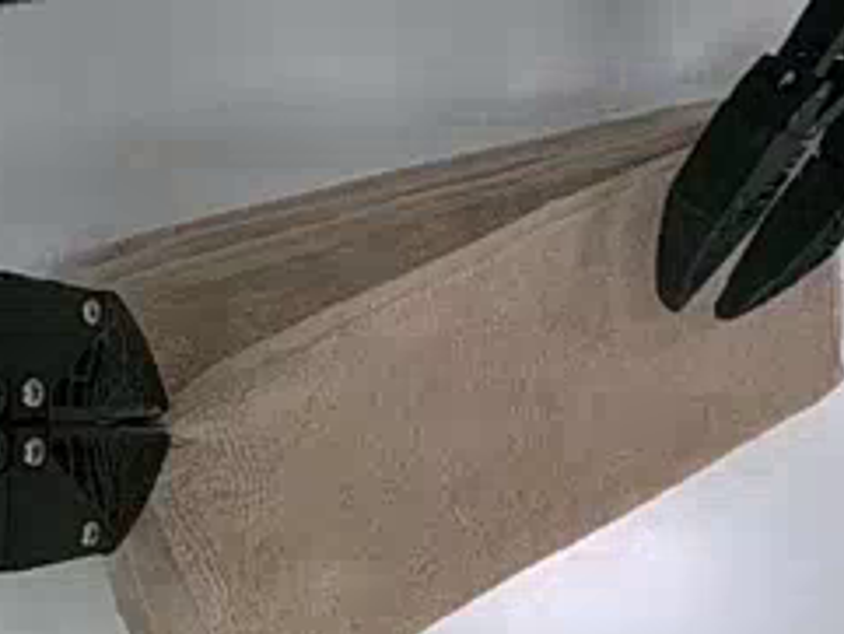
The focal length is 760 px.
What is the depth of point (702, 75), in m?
0.37
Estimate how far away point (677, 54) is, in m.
0.36
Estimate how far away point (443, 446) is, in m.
0.32
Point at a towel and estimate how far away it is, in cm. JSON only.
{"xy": [457, 422], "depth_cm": 32.0}
